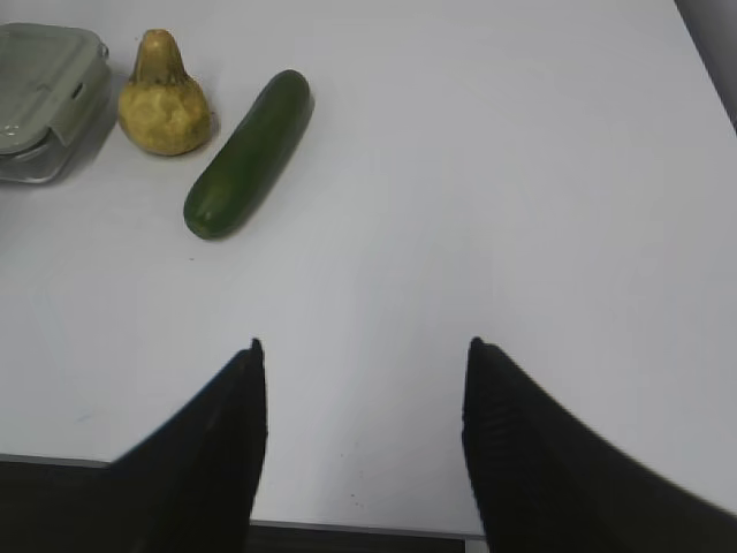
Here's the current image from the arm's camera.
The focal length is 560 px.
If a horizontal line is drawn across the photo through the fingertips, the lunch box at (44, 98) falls above it.
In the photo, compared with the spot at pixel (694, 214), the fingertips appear lower.
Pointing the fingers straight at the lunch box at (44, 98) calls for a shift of 224 millimeters left and 7 millimeters up.
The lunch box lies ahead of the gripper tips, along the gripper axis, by 326 millimeters.
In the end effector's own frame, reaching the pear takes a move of 141 millimeters left, 6 millimeters up and 329 millimeters forward.
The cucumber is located 318 millimeters from the end effector's fingertips.
